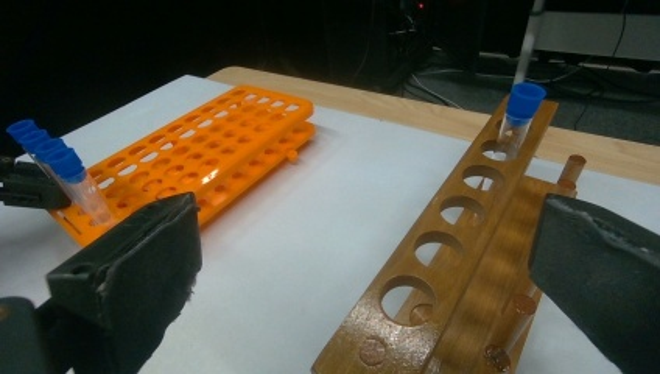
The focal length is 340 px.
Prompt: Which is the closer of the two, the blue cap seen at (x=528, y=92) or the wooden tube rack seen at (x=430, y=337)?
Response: the wooden tube rack

